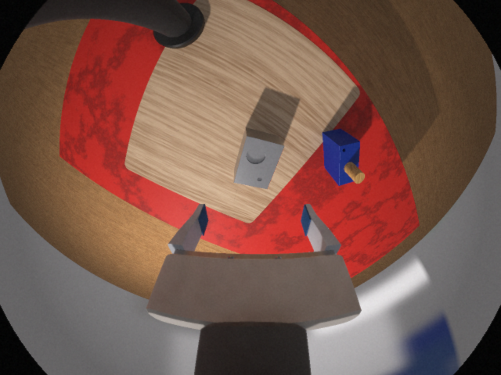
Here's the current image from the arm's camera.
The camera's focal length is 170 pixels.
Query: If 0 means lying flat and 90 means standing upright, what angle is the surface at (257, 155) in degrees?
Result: 0°.
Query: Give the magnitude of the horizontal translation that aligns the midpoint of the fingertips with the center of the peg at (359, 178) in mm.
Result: 191 mm.
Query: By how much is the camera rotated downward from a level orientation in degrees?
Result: 54°.
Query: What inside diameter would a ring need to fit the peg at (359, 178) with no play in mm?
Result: 23 mm.
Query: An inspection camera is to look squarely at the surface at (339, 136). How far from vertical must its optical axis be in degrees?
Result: 90°.
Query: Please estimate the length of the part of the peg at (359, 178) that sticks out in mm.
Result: 39 mm.
